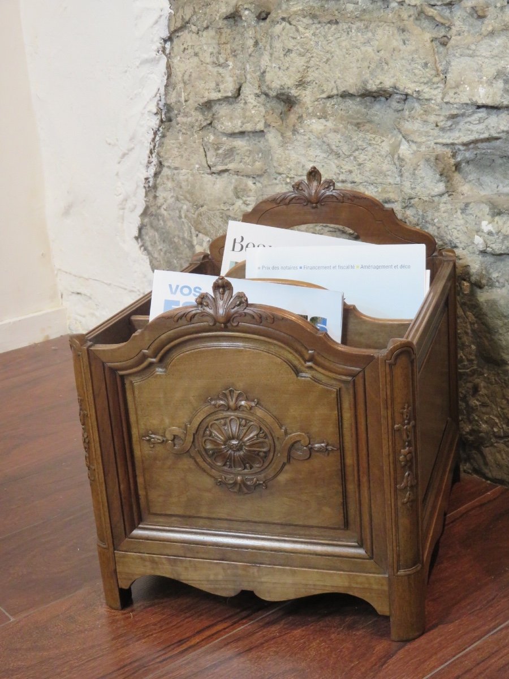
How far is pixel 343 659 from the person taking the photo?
1.07 m

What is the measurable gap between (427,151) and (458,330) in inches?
13.3

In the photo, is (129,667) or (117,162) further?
(117,162)

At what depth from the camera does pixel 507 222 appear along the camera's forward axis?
1.33m

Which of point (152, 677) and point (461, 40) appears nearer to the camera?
point (152, 677)

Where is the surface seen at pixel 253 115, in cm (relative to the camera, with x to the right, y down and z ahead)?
(0, -47, 162)

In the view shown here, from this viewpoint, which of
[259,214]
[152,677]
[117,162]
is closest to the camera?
[152,677]

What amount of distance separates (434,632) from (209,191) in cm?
108

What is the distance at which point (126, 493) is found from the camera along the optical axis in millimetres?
1147

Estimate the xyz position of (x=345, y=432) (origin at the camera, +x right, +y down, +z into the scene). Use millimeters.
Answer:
(123, 126, 1042)

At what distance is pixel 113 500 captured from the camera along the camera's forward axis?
1.14 m

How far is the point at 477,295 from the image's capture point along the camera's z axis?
1412 millimetres

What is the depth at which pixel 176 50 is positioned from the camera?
173 cm

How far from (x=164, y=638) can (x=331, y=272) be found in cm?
63

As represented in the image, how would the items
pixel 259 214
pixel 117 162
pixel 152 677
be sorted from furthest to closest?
pixel 117 162 → pixel 259 214 → pixel 152 677

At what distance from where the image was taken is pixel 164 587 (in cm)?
126

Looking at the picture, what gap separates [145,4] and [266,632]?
4.55ft

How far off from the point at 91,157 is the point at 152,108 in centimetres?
35

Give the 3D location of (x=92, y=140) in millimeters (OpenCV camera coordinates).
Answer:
(-440, -539, 2094)

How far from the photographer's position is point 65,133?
2197mm

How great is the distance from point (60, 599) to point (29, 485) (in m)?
0.42

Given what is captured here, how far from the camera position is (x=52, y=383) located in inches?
84.1

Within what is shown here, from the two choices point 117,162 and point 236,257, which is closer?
point 236,257
